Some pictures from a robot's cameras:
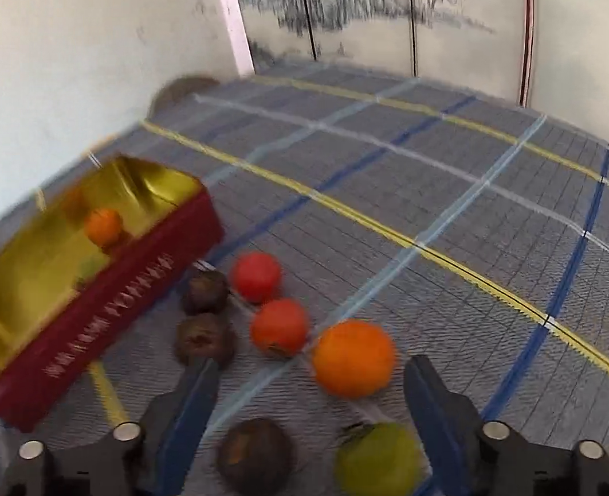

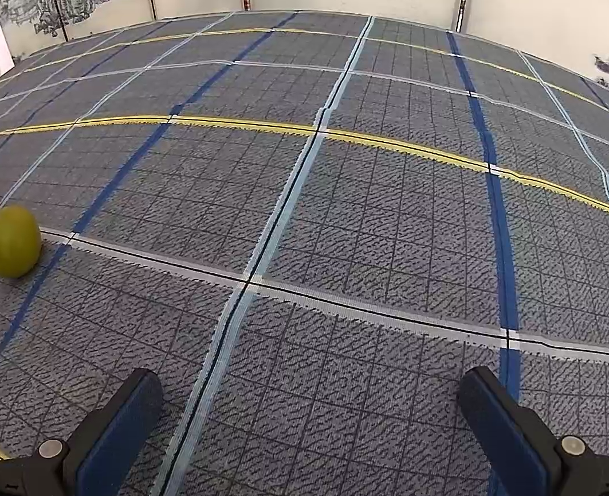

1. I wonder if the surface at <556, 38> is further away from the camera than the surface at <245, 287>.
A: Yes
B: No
A
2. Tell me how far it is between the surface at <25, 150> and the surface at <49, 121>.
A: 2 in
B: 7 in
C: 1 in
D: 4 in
A
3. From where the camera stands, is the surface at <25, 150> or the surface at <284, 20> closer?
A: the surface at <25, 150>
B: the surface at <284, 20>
A
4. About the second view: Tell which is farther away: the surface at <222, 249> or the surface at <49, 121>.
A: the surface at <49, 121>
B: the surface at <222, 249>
A
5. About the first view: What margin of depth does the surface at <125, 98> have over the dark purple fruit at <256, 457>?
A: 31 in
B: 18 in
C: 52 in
C
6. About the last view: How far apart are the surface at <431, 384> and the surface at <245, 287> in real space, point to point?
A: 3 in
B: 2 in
A
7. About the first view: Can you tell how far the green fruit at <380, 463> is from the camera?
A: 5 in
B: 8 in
A
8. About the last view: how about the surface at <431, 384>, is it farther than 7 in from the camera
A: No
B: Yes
A
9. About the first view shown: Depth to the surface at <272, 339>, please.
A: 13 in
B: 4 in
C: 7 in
C
